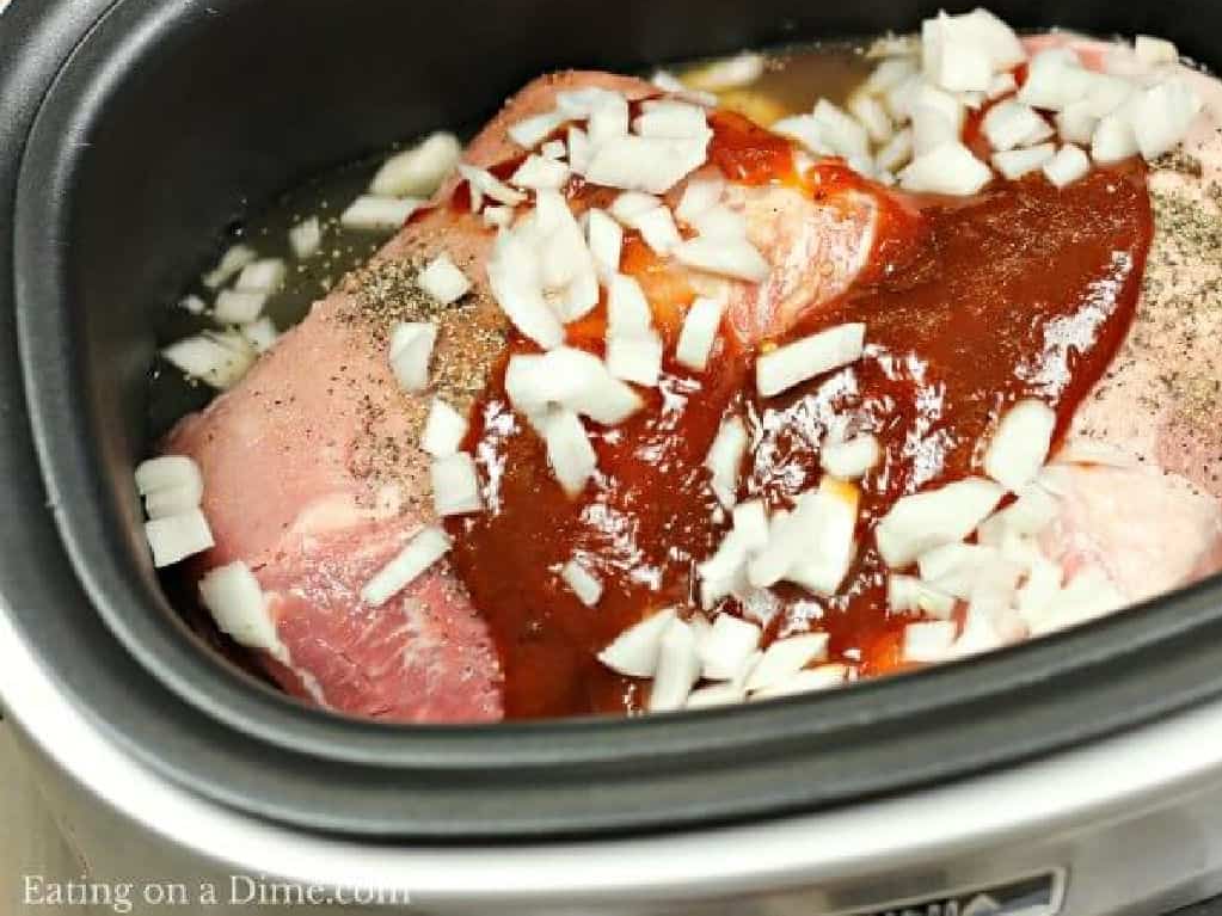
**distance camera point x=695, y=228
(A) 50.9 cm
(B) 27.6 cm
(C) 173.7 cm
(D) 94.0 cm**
(A) 50.9 cm

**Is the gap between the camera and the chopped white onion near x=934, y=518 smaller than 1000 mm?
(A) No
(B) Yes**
(B) Yes

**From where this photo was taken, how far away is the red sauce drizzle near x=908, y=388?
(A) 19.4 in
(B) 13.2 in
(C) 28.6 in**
(A) 19.4 in

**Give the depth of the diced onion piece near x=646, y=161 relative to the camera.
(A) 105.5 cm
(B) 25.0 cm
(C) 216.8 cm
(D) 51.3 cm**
(D) 51.3 cm

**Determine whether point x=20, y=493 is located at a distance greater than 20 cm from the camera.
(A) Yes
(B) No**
(A) Yes

